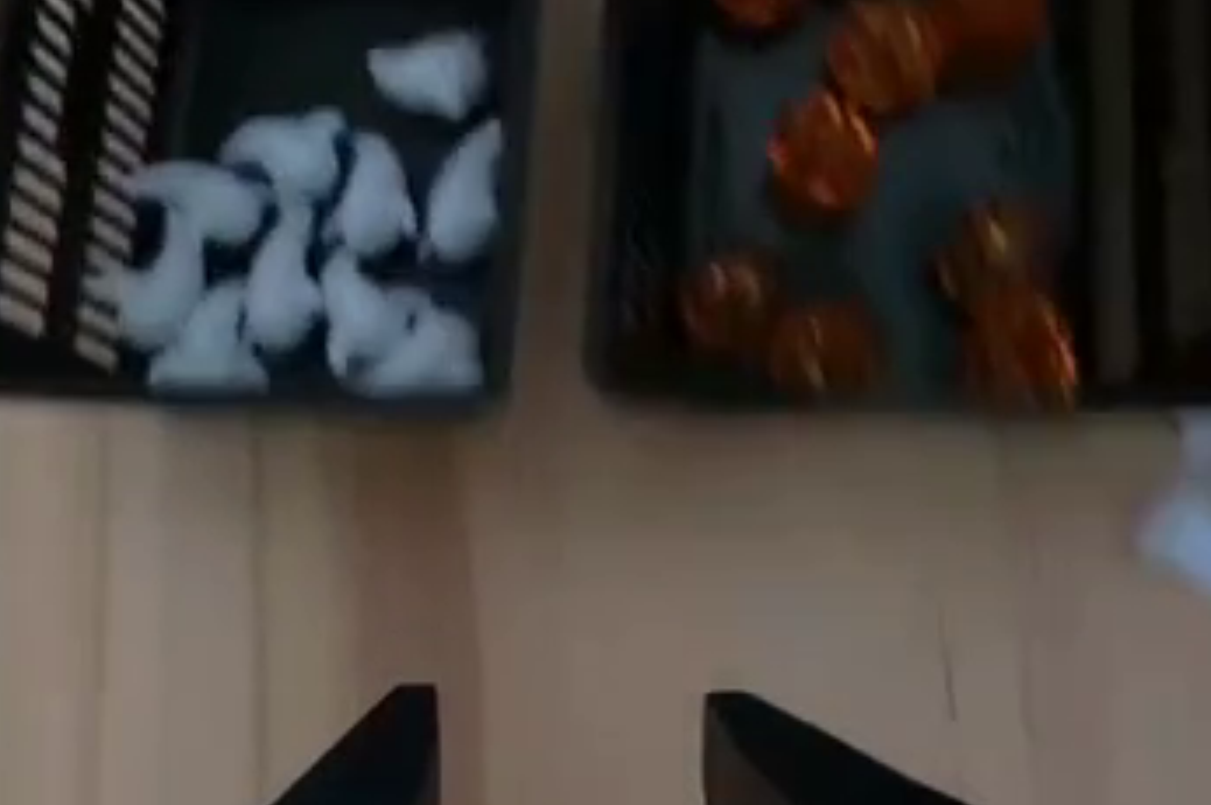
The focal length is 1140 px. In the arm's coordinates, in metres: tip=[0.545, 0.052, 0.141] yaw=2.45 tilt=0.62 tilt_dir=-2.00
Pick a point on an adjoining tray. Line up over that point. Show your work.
Adjoining tray: pixel (617, 295)
Where the gripper would land: (691, 792)
Offset right in the image ≈ -0.007 m
Offset up in the image ≈ 0.085 m
Image right, in the arm's axes = (cos(yaw), sin(yaw)) = (cos(2.45), sin(2.45)) = (-0.770, 0.638)
Image up, in the arm's axes = (-sin(yaw), cos(yaw)) = (-0.638, -0.770)
Move = offset right × image right + offset up × image up = -0.007 × (-0.770, 0.638) + 0.085 × (-0.638, -0.770) = (-0.049, -0.070) m
New position = tip + move = (0.545, 0.052) + (-0.049, -0.070) = (0.496, -0.018) m
Distance to move = √((-0.049)² + (-0.070)²) = 0.085 m
Lined up before the move (within 0.02 m)? 0.085 ≥ 0.02, so no
